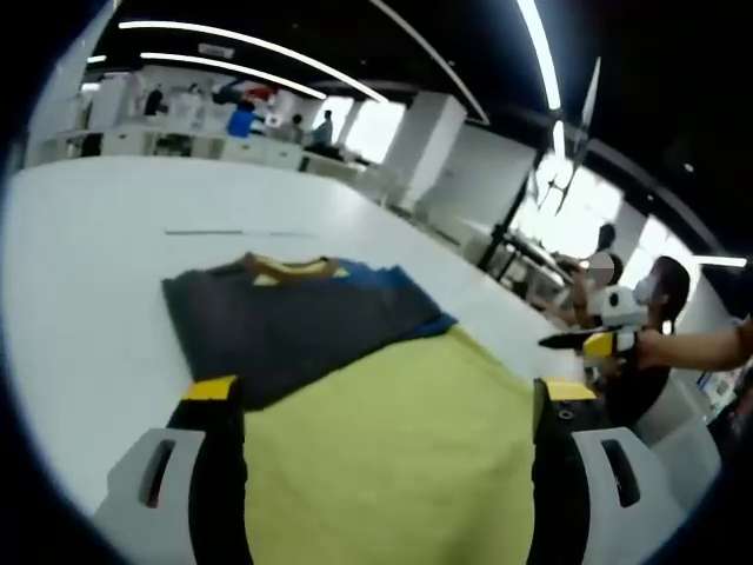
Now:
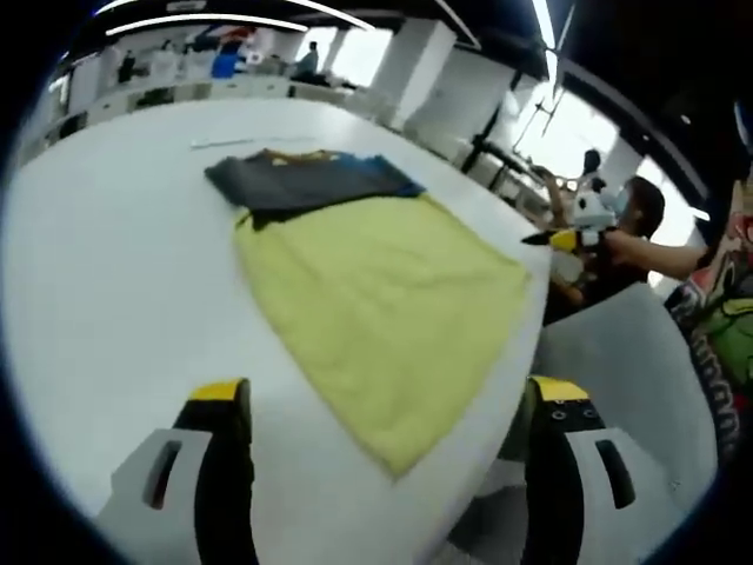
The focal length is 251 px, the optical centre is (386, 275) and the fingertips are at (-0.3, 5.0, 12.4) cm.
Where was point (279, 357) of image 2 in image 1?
out of view
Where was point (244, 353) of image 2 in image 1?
out of view
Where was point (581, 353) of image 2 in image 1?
out of view
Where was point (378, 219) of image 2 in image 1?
[397, 385]
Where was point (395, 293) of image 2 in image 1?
[417, 516]
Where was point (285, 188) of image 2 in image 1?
[267, 336]
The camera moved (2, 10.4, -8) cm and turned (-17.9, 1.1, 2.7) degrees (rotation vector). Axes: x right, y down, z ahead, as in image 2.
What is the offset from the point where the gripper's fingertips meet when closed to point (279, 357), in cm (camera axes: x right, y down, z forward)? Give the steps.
Same point in image 1: out of view, so can't triangulate
Estimated depth: about 14.5 cm
Right of the camera: about -6.9 cm
Down from the camera: about 5.2 cm
Offset = (right, down, depth) - fingertips = (-6.9, 5.2, 14.5) - (-0.3, 5.0, 12.4) = (-6.6, 0.2, 2.1) cm
Is that point where the fingertips would close? no
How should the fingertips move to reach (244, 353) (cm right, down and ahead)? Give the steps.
Same point in image 1: out of view, so can't triangulate
Estimated depth: about 13.5 cm
Right of the camera: about -9.1 cm
Down from the camera: about 4.9 cm
Offset = (right, down, depth) - fingertips = (-9.1, 4.9, 13.5) - (-0.3, 5.0, 12.4) = (-8.8, -0.1, 1.1) cm
Is that point where the fingertips would close? no
